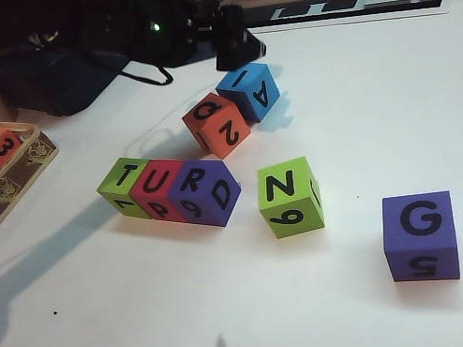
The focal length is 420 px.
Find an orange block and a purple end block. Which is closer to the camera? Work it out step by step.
Orange block: pixel (215, 121), depth ≈ 49.5 cm
Purple end block: pixel (419, 231), depth ≈ 31.7 cm
Compare the depths: 31.7 < 49.5
Closer: purple end block
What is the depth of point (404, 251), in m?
0.31
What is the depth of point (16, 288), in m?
0.52
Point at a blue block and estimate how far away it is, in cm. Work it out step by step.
Position in the image: (250, 87)
Opposite edges: (236, 104), (269, 71)
Size in pixels = √((269 − 236)² + (104 − 71)²) = 47 px
Physical size ≈ 5.8 cm
Distance from the camera = focal length × physical size ÷ size in pixels = 420 × 5.8 ÷ 47 = 51.8 cm
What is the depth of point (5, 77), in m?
0.73
